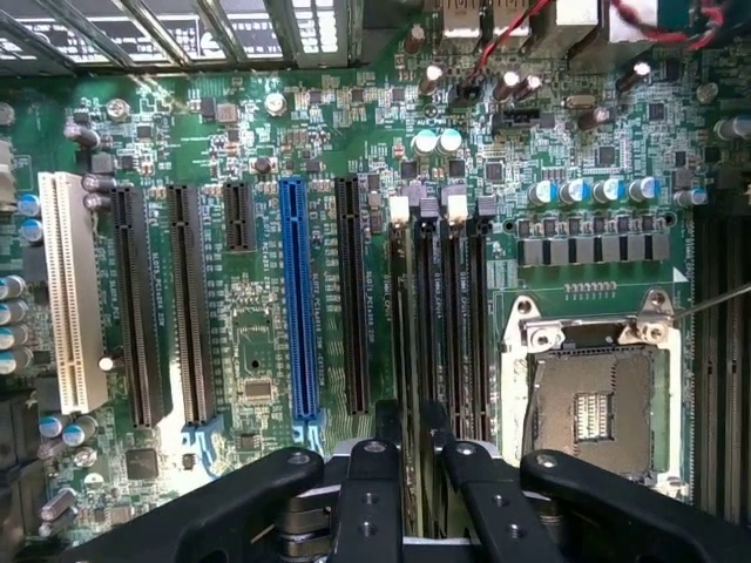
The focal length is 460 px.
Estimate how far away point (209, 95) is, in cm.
17.4
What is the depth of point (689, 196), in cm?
18.1
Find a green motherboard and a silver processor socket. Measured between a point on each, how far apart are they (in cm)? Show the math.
Green motherboard: at (259, 340), depth: about 18.2 cm
Silver processor socket: at (593, 405), depth: about 19.0 cm
Difference in the image plane: about 13.8 cm
Depth difference = 19.0 - 18.2 = 0.8 cm
Total distance = sqrt(difference in the image plane^2 + depth difference^2) = sqrt(13.8^2 + 0.8^2) = 13.8 cm
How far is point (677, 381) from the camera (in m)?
0.192
